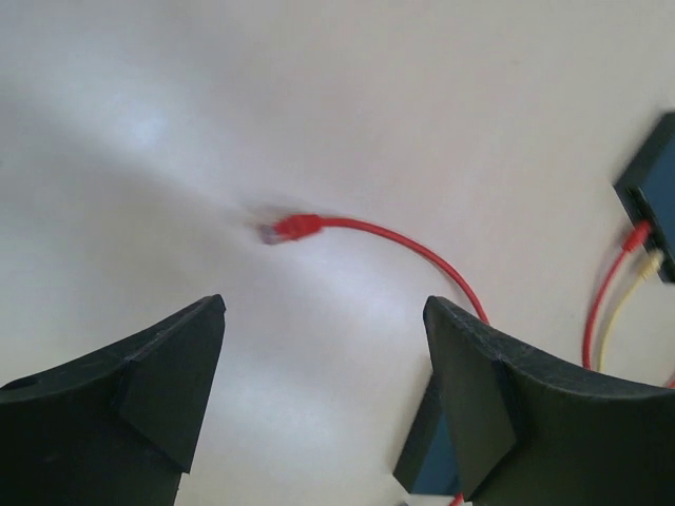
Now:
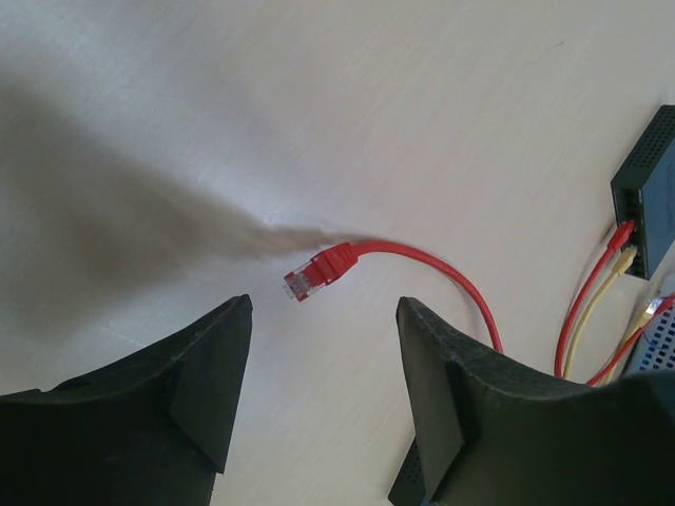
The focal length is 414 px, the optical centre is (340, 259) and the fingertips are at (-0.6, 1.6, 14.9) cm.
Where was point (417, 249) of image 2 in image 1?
[389, 230]
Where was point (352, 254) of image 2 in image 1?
[318, 223]
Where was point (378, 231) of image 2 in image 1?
[345, 211]
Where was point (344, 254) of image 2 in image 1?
[309, 221]
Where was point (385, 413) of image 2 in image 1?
[376, 387]
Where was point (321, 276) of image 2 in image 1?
[286, 229]
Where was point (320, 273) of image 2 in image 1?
[285, 227]
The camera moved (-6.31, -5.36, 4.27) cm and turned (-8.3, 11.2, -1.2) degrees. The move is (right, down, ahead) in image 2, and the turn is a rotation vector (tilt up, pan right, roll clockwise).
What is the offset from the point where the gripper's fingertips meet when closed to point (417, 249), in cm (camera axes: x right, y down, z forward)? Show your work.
In image 1: (389, 230)
Lens distortion: small
Without the rotation = (389, 230) rotated by (8.3, -11.2, 1.2) degrees = (309, 169)
Shift in x = 309 − 417 = -108 px
Pixels from centre = 309 − 340 = -31 px
Depth = (focal length × move right − pixels from centre × move ahead) ÷ shift = (414 × (-6.31) − (-31) × 4.27) ÷ (-108) = (-2612.34 − (-132.37)) ÷ (-108) = -2479.97 ÷ (-108) = 23.0 cm
Right of the camera = (x − centre x) × depth ÷ focal length = (417 − 340) × 23.0 ÷ 414 = 4.3 cm
Down from the camera = (y − centre y) × depth ÷ focal length = (249 − 259) × 23.0 ÷ 414 = -0.6 cm
Offset = (right, down, depth) − fingertips = (4.3, -0.6, 23.0) − (-0.6, 1.6, 14.9) = (4.9, -2.2, 8.1) cm
Between the fingers? no
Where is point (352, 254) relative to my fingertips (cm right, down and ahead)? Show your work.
In image 1: (318, 223)
Lens distortion: small
Without the rotation = (318, 223) rotated by (8.3, -11.2, 1.2) degrees = (235, 158)
Shift in x = 235 − 352 = -117 px
Pixels from centre = 235 − 340 = -105 px
Depth = (focal length × move right − pixels from centre × move ahead) ÷ shift = (414 × (-6.31) − (-105) × 4.27) ÷ (-117) = (-2612.34 − (-448.35)) ÷ (-117) = -2163.99 ÷ (-117) = 18.5 cm
Right of the camera = (x − centre x) × depth ÷ focal length = (352 − 340) × 18.5 ÷ 414 = 0.5 cm
Down from the camera = (y − centre y) × depth ÷ focal length = (254 − 259) × 18.5 ÷ 414 = -0.2 cm
Offset = (right, down, depth) − fingertips = (0.5, -0.2, 18.5) − (-0.6, 1.6, 14.9) = (1.1, -1.8, 3.6) cm
Between the fingers? no
